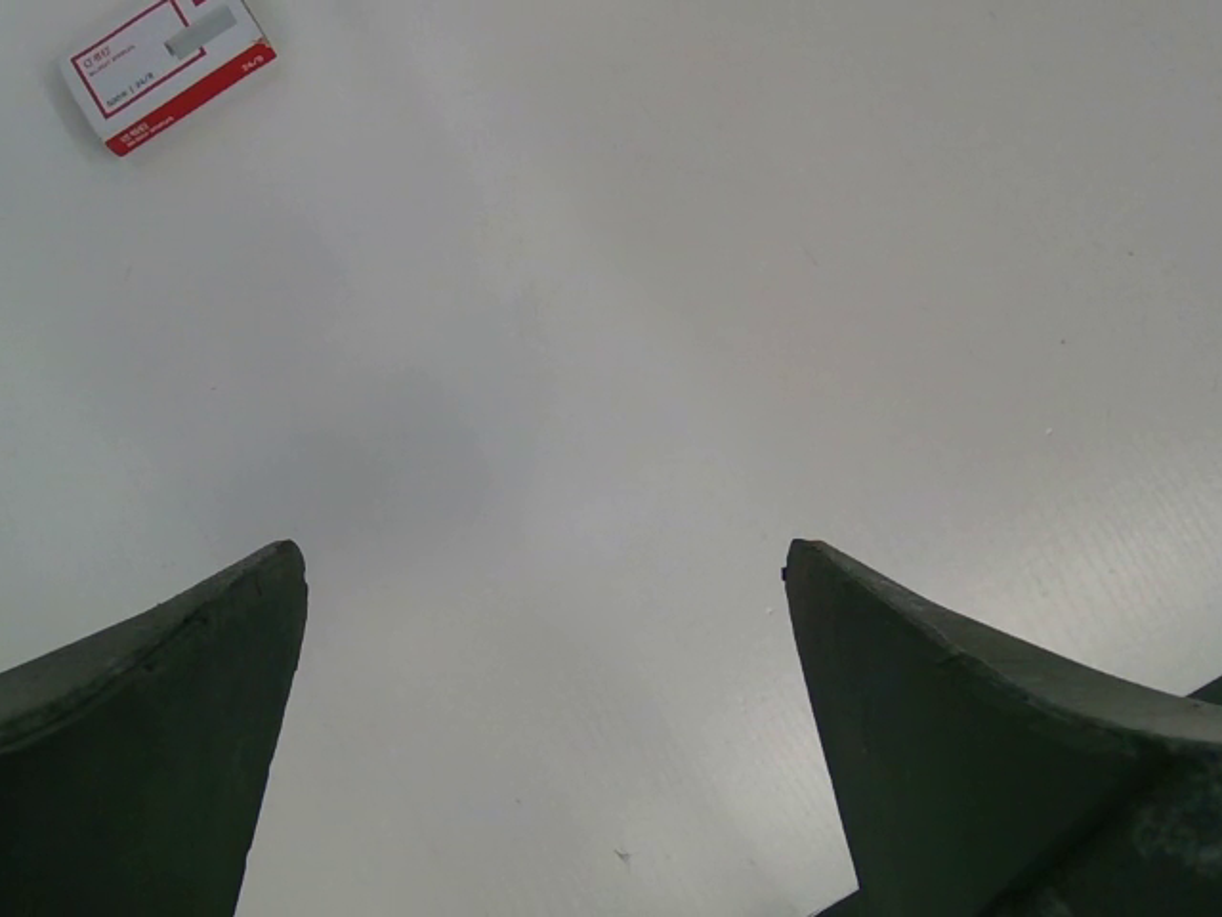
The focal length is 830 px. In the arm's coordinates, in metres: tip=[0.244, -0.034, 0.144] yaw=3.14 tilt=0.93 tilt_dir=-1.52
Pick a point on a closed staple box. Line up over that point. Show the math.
Closed staple box: at (165, 67)
Spot straight below the gripper: (581, 534)
Offset right in the image ≈ -0.143 m
Offset up in the image ≈ 0.164 m
Image right, in the arm's axes = (cos(yaw), sin(yaw)) = (cos(3.14), sin(3.14)) = (-1.000, 0.002)
Image up, in the arm's axes = (-sin(yaw), cos(yaw)) = (-0.002, -1.000)
Move = offset right × image right + offset up × image up = -0.143 × (-1.000, 0.002) + 0.164 × (-0.002, -1.000) = (0.143, -0.164) m
Goal = tip + move = (0.244, -0.034) + (0.143, -0.164) = (0.387, -0.198) m
Length of the move = √(0.143² + (-0.164)²) = 0.218 m
Lined up before the move (within 0.02 m)? 0.218 ≥ 0.02, so no
